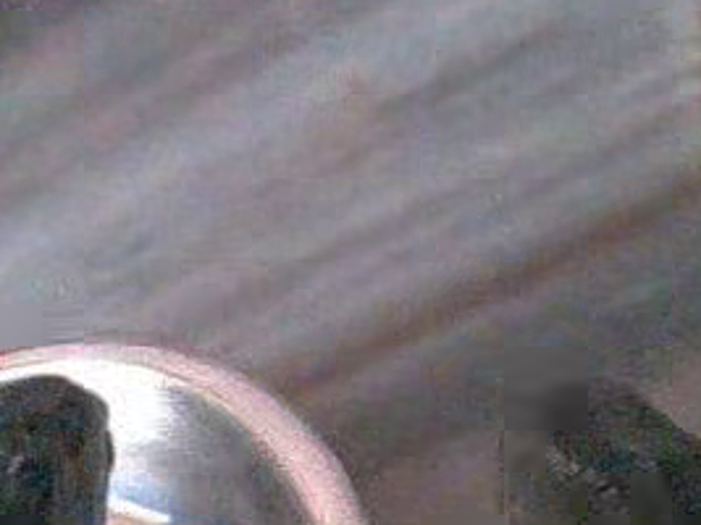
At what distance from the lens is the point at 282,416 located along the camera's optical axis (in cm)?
14.4

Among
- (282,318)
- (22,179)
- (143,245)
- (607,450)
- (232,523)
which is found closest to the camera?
(607,450)

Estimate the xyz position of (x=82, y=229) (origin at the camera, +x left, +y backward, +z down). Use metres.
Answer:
(0.067, -0.261, -0.008)

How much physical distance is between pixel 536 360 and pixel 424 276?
1.30 inches

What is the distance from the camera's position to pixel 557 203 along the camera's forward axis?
187 millimetres

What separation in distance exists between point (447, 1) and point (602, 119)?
74 mm

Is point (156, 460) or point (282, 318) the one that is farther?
point (282, 318)

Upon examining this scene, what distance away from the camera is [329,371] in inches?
7.04

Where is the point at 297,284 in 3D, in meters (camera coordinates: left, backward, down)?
(0.010, -0.202, 0.004)

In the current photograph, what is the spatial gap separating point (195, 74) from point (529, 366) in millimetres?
169

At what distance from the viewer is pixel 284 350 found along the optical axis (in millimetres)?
188

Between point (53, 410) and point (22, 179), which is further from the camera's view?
point (22, 179)

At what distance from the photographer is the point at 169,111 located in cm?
28.8

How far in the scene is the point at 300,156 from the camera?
0.779 feet

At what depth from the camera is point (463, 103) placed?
0.734 ft

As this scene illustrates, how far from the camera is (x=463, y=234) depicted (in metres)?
0.19

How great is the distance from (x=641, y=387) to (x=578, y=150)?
0.06m

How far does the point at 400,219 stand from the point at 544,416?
0.11 metres

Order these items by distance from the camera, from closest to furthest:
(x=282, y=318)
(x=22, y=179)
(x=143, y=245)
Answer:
(x=282, y=318) < (x=143, y=245) < (x=22, y=179)

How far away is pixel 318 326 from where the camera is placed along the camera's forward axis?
7.46 inches

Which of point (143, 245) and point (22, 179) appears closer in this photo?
point (143, 245)

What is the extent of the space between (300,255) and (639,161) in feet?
0.21

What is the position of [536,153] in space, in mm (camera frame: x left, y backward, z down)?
(-33, -200, -19)
